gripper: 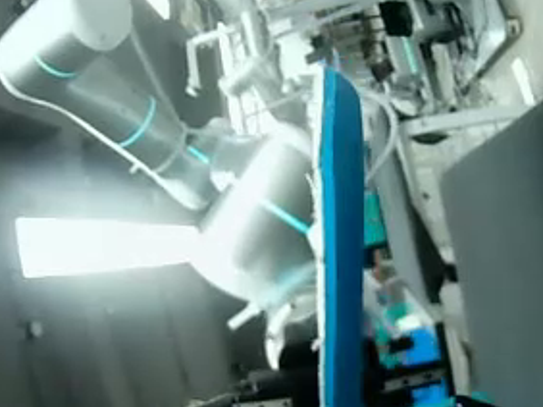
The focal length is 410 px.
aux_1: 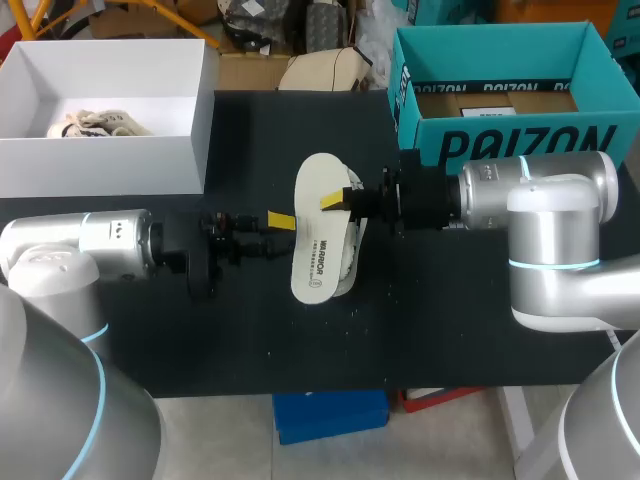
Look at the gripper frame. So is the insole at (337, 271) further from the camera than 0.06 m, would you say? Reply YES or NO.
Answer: YES.
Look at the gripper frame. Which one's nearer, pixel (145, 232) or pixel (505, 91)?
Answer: pixel (505, 91)
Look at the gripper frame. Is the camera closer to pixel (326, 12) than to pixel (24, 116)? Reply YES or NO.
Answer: YES.
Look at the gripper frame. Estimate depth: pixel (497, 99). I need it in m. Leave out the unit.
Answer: 1.85
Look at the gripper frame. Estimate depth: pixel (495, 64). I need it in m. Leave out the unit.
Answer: 1.76
